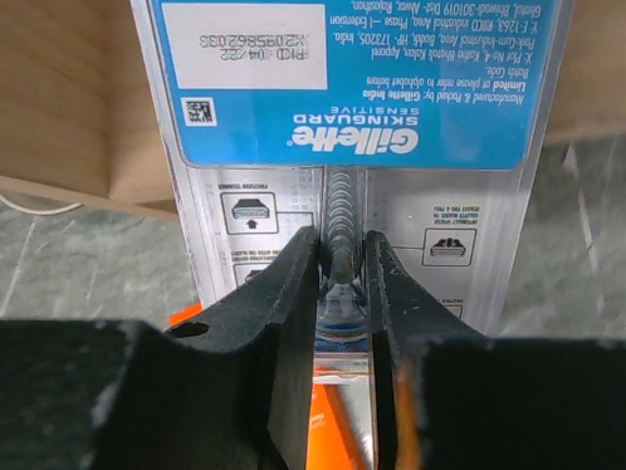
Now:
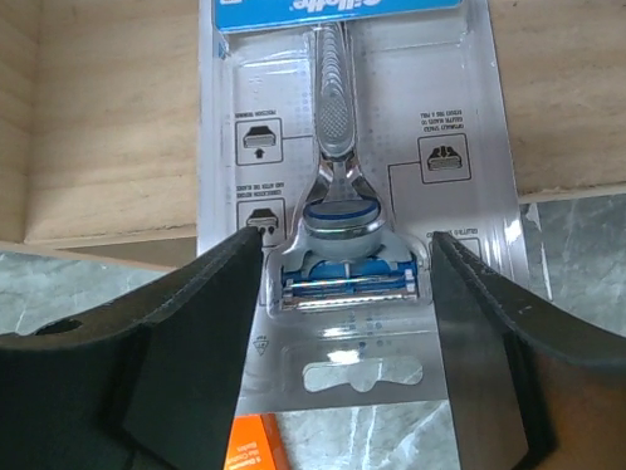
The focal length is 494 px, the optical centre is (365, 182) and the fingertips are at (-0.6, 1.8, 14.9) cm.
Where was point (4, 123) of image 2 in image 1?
[85, 92]
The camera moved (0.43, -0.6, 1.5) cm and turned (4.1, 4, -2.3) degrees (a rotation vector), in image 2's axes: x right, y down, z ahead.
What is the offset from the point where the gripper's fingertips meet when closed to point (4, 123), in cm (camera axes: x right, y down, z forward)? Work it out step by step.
Match in image 1: (85, 92)
Lens distortion: small
Without the rotation = (85, 92) rotated by (-4.1, -4, 2.3) degrees = (44, 113)
Parallax in x = 44 - 4 = 40 px
Pixels from centre = 44 - 365 = -321 px
Depth = (focal length * move right - pixels from centre * move ahead) / parallax = (494 * 0.43 - (-321) * 1.5) / 40 = (212.42 - (-481.5)) / 40 = 693.92 / 40 = 17.3 cm
Right of the camera: about -12.8 cm
Down from the camera: about -2.1 cm
From the fingertips = (right, down, depth) - fingertips = (-12.8, -2.1, 17.3) - (-0.6, 1.8, 14.9) = (-12.2, -3.9, 2.4) cm
Between the fingers? no
